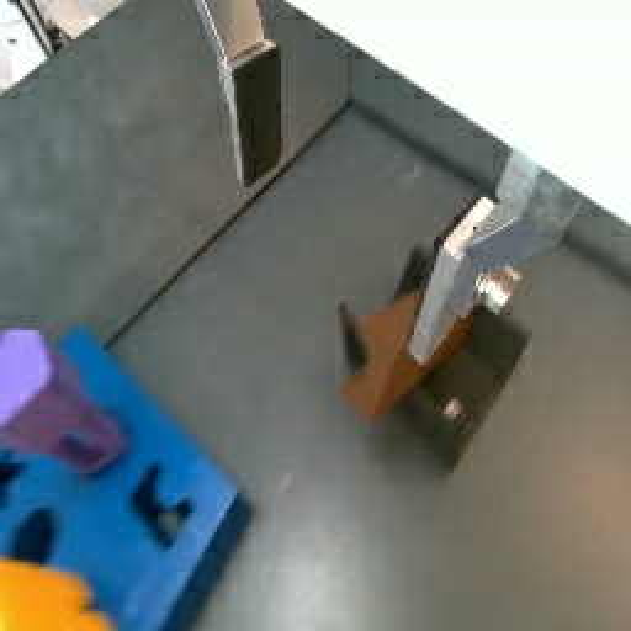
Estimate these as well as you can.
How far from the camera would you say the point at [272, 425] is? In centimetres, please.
36.6 cm.
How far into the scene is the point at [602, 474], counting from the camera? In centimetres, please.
30.1 cm.
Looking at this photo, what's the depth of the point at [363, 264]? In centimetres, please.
42.5 cm.
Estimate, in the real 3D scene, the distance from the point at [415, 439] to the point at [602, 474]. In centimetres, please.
14.4 cm.
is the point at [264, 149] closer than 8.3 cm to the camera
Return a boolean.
False
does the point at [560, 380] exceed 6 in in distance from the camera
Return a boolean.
True
